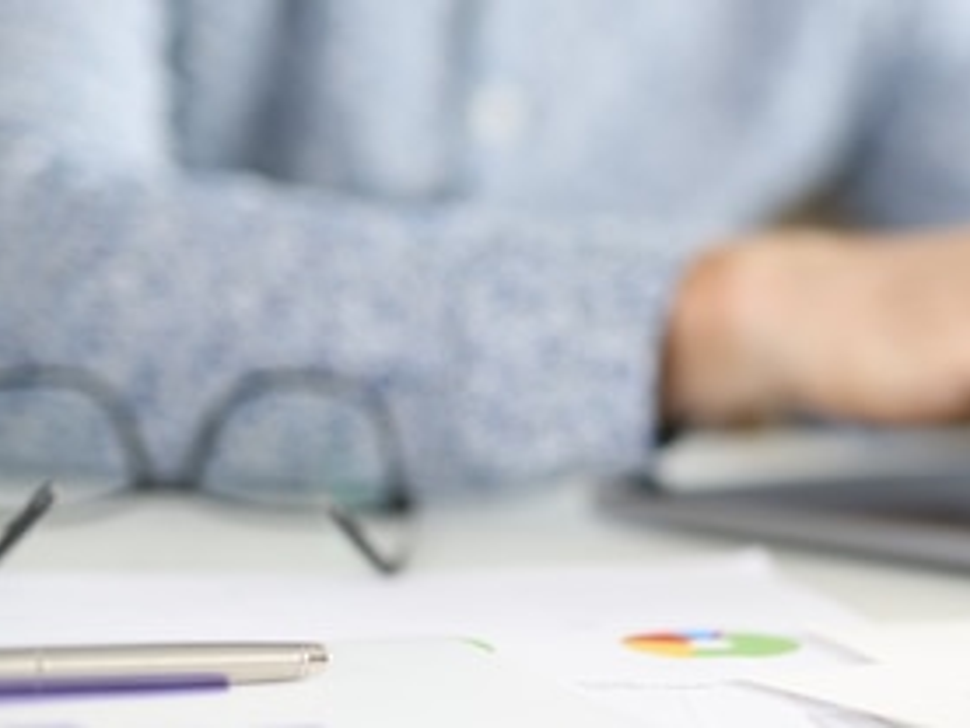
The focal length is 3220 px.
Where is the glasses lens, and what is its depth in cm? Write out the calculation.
Pixel: (302, 453)
Opposite edges: (211, 442), (393, 460)
Apparent size = √((393 - 211)² + (460 - 442)²) = 183 px
Actual size ≈ 5.5 cm
Depth = focal length × actual size / apparent size = 3220 × 5.5 / 183 = 96.8 cm
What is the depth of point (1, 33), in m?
0.95
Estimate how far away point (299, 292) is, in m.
0.94
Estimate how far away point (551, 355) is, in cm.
95.0
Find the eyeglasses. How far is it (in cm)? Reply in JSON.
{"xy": [113, 456], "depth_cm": 96.7}
